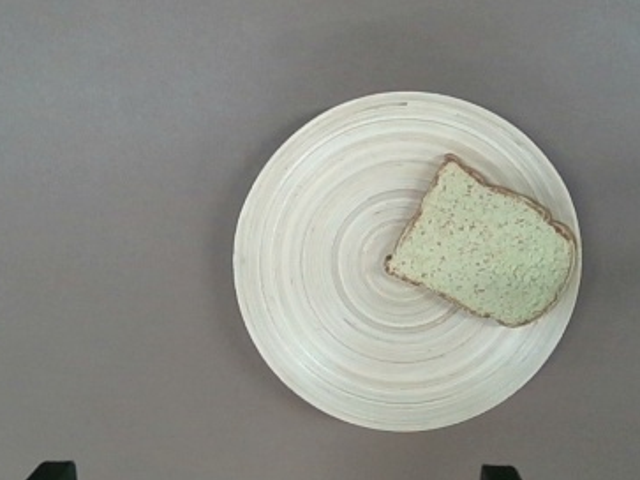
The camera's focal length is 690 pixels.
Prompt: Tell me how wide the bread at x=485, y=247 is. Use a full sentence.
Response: The physical width of the bread at x=485, y=247 comes out to 142 millimeters.

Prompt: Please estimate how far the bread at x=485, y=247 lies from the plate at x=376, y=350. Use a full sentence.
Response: A straight line from the bread at x=485, y=247 to the plate at x=376, y=350 would be 140 millimeters long.

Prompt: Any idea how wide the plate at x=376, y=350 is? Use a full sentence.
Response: The real width of the plate at x=376, y=350 is roughly 304 millimeters.

